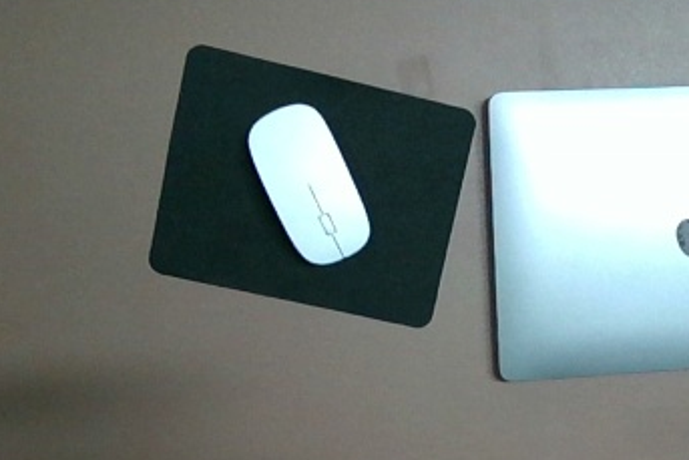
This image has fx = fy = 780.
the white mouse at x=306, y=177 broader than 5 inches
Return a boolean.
False

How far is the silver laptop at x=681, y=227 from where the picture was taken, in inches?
22.8 inches.

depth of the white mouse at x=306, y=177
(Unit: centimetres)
53.6 centimetres.

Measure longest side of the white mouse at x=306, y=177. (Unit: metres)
0.110 metres.

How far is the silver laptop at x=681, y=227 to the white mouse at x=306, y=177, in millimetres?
277 millimetres.

